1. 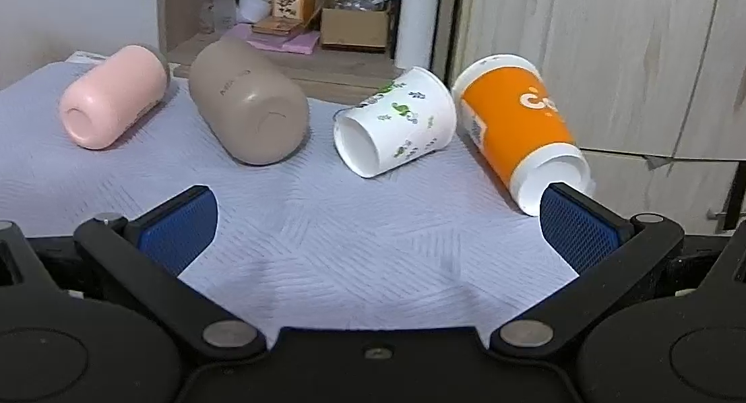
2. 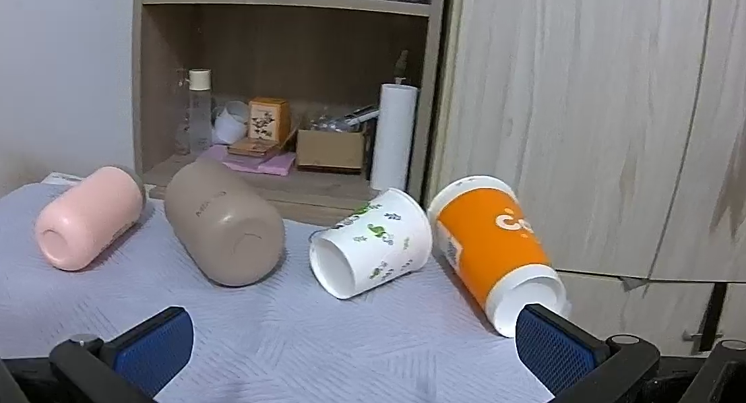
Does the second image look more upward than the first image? yes
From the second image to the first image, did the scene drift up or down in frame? up
